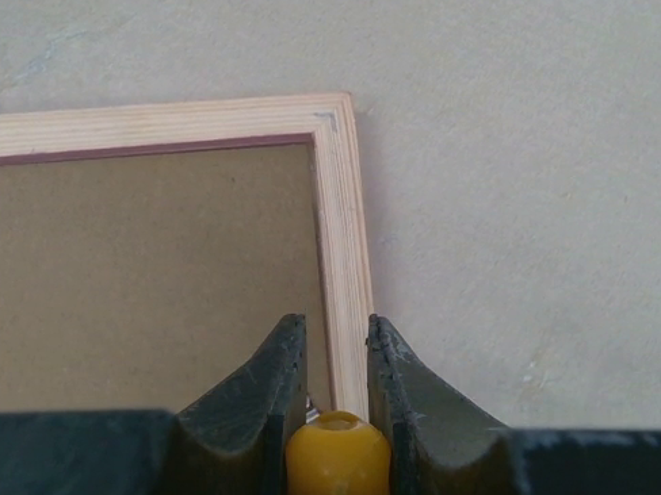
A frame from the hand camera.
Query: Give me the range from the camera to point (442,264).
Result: 220 millimeters
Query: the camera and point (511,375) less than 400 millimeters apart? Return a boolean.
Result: true
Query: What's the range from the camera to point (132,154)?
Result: 214 millimeters
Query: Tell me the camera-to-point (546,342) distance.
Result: 217 millimeters
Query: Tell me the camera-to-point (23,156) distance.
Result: 212 millimeters
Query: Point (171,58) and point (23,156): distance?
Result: 65 millimeters
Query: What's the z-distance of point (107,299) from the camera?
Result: 207 millimeters
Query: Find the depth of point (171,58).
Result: 228 millimeters
